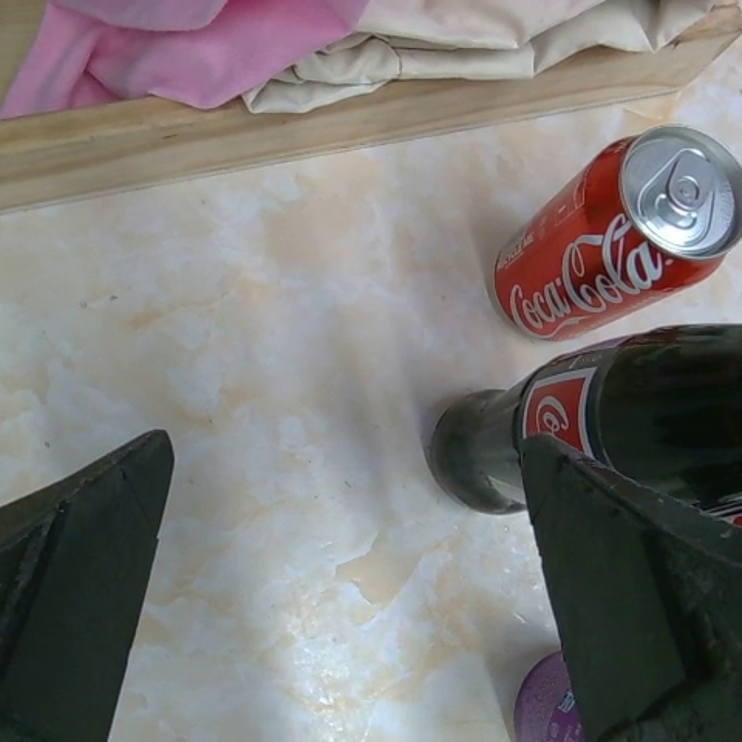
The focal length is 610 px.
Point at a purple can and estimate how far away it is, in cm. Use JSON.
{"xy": [546, 718], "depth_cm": 25.6}
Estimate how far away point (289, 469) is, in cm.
29.6
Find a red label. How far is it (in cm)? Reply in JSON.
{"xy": [557, 398], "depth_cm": 18.4}
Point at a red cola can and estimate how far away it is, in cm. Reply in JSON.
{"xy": [646, 223], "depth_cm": 21.9}
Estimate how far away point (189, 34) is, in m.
0.25
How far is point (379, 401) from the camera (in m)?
0.31
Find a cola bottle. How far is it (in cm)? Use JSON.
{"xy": [711, 413], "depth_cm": 13.7}
